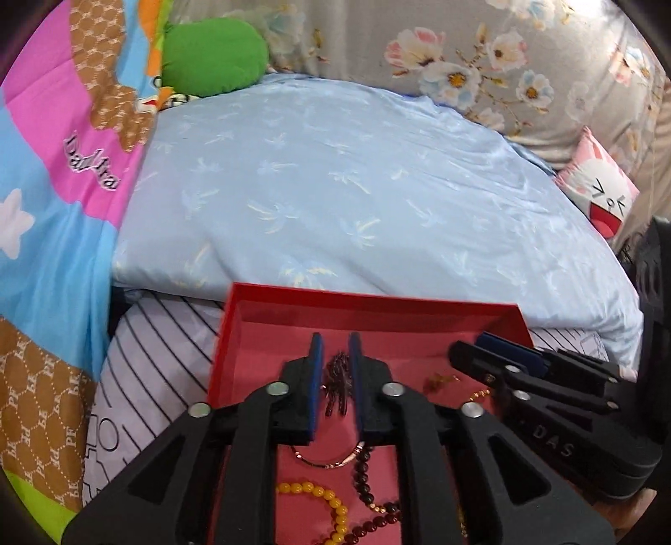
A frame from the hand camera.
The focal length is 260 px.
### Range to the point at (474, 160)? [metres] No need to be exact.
0.47 metres

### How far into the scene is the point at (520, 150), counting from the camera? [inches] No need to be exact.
28 inches

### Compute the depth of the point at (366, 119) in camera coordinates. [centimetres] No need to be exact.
47 centimetres

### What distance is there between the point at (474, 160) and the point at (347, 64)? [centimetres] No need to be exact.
51 centimetres

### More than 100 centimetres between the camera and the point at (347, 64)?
no

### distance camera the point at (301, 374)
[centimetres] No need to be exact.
8 centimetres

